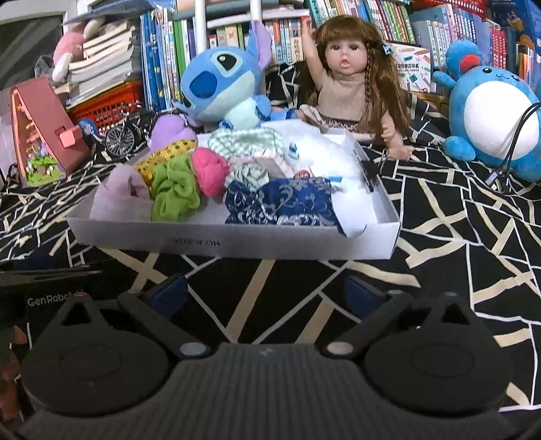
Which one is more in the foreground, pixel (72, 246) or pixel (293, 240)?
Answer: Pixel (293, 240) is closer.
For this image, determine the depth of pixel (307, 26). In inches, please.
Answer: Around 12.4 inches.
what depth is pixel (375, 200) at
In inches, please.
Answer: Its depth is about 8.4 inches.
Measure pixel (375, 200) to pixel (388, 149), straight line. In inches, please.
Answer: Somewhere around 6.5 inches.
